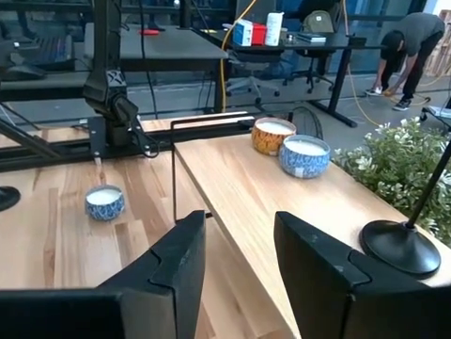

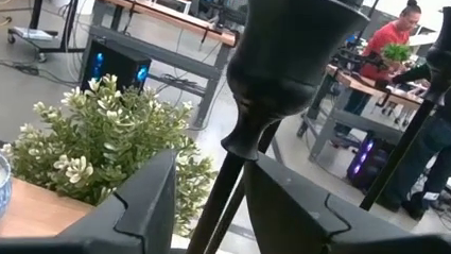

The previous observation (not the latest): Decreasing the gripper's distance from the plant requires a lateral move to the right.
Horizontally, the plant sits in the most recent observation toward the left.
